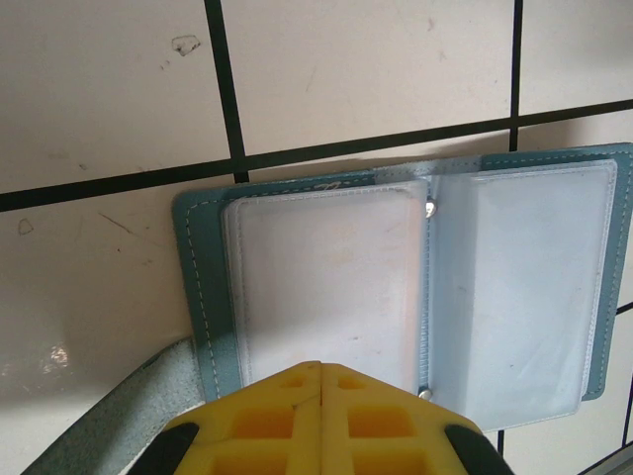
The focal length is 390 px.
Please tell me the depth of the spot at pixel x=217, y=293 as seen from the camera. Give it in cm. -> Roughly 10.7 centimeters
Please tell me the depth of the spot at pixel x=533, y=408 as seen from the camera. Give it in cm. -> Roughly 14.8 centimeters
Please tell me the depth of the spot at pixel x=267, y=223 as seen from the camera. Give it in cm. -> Roughly 10.5 centimeters
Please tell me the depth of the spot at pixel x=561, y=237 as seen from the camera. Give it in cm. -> Roughly 12.8 centimeters
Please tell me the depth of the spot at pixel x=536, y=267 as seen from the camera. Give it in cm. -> Roughly 13.0 centimeters
